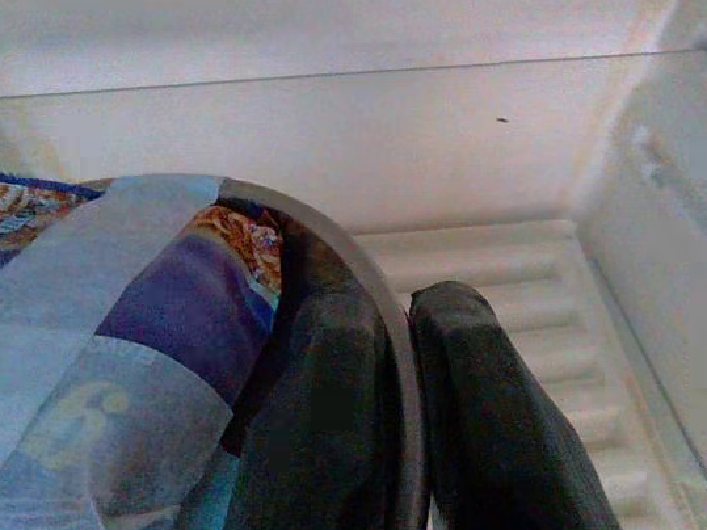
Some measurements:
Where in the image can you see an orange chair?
There isn't an orange chair in this view.
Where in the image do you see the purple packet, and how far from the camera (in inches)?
(131, 349), 4 inches
